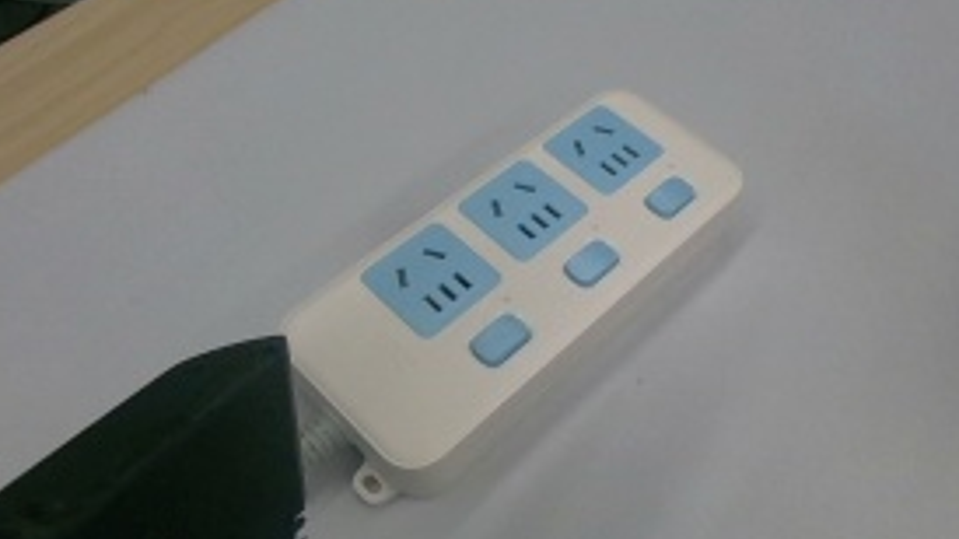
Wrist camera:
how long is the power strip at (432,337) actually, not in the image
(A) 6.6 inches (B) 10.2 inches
(A) 6.6 inches
